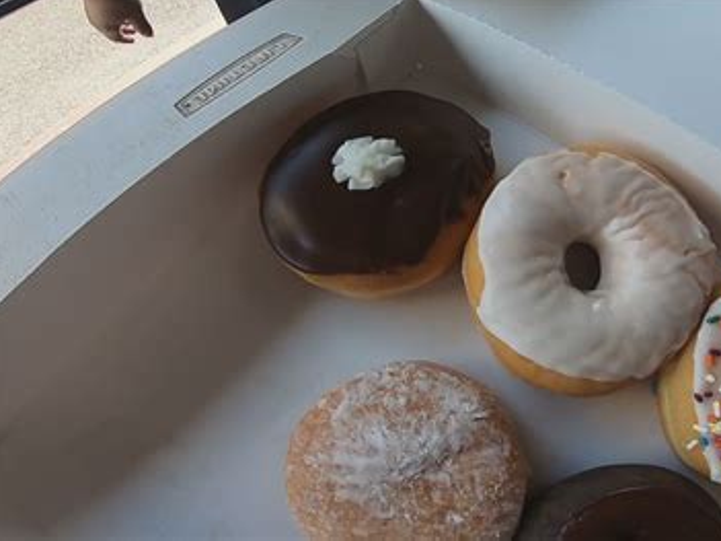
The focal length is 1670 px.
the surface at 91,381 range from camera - 24.7 inches
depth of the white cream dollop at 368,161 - 24.4 inches
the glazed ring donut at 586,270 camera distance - 25.7 inches
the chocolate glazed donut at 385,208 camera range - 24.5 inches
